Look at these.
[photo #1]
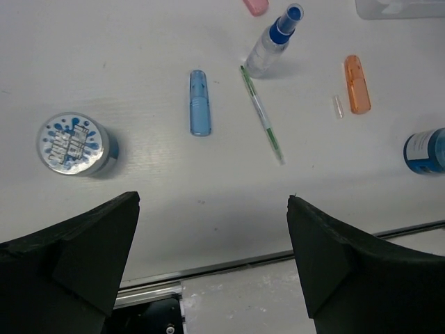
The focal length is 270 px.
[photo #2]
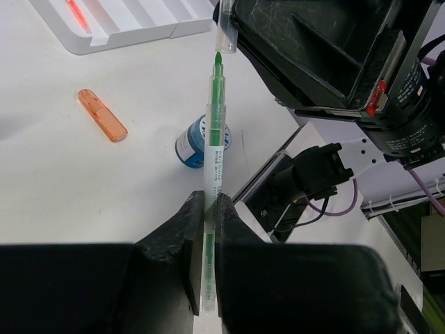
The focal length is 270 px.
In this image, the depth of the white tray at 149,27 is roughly 0.494 m.
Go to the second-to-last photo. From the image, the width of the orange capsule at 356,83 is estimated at 0.027 m.
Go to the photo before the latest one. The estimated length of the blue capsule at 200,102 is 0.086 m.
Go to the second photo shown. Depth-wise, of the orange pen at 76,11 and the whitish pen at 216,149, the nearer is the whitish pen.
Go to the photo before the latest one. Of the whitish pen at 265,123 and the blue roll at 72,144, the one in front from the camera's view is the blue roll.
